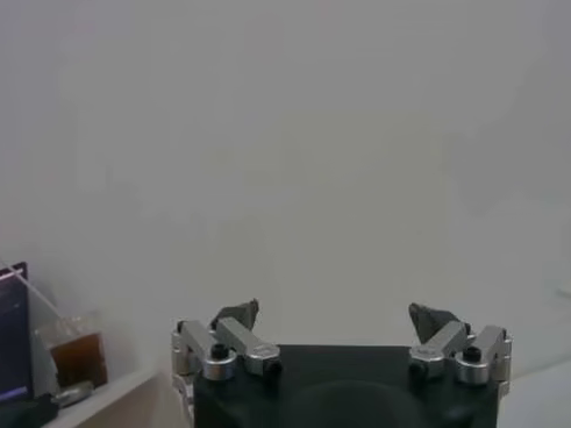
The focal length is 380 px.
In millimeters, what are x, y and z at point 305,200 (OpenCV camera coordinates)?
(34, -22, 625)

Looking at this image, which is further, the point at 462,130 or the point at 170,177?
the point at 170,177

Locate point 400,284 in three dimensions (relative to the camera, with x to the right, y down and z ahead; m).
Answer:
(0.185, 0.112, 0.596)

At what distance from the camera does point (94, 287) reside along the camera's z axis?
0.699 m

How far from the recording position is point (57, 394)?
22.17 inches

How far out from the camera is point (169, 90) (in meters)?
0.669

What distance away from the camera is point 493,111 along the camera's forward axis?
0.572 meters

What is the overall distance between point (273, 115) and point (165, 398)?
51.7 cm

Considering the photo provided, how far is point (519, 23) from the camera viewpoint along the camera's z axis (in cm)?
56.7

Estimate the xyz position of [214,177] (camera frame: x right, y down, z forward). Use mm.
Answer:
(-116, -61, 655)

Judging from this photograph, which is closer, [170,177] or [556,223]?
[556,223]

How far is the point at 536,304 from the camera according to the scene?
558 millimetres

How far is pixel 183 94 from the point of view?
66.4 centimetres

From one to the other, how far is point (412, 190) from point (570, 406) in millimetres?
354

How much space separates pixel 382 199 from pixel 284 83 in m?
0.247

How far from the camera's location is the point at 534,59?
563mm

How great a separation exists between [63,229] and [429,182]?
0.635 meters

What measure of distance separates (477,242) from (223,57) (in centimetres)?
50.9

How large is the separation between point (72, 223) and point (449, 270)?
64.7 cm

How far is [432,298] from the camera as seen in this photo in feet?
1.926

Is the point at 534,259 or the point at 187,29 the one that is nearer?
the point at 534,259
